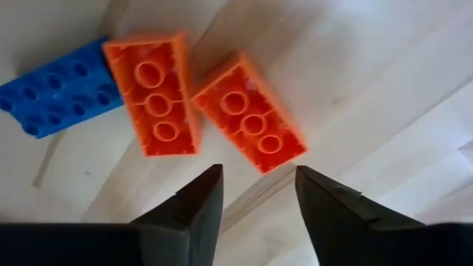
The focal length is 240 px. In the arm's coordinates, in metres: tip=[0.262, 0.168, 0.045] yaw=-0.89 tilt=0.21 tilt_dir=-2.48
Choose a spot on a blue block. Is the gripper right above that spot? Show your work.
Blue block: at (60, 89)
Where the gripper would land: (258, 144)
Error right in the picture ≈ -0.095 m
Error up in the picture ≈ 0.031 m
Picture right, in the arm's axes = (cos(yaw), sin(yaw)) = (cos(-0.89), sin(-0.89)) = (0.629, -0.777)
Picture up, in the arm's axes = (-sin(yaw), cos(yaw)) = (0.777, 0.629)
Move = error right × picture right + error up × picture up = -0.095 × (0.629, -0.777) + 0.031 × (0.777, 0.629) = (-0.036, 0.093) m
Goal = tip + move = (0.262, 0.168) + (-0.036, 0.093) = (0.226, 0.261) m
Distance to move = √((-0.036)² + 0.093²) = 0.100 m
Lined up (within 0.02 m)? 0.100 ≥ 0.02, so no
